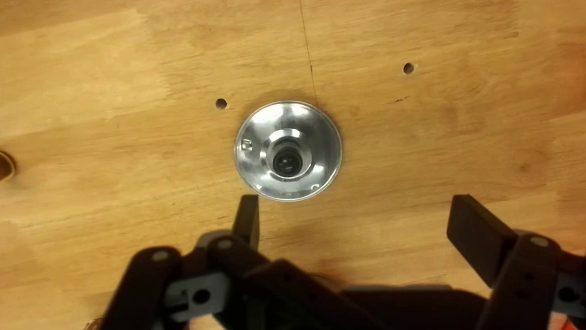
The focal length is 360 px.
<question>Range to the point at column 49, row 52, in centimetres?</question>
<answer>Its depth is about 28.3 centimetres.</answer>
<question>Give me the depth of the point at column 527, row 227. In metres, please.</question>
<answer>The camera is 0.360 metres from the point at column 527, row 227.</answer>
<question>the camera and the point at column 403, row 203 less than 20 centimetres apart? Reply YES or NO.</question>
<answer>NO</answer>
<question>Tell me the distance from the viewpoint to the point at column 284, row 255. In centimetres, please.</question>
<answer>Around 36.5 centimetres.</answer>
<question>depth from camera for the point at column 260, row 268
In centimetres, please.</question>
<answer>It's about 9.5 centimetres away.</answer>
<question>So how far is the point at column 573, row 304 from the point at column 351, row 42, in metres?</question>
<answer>Approximately 0.229 metres.</answer>
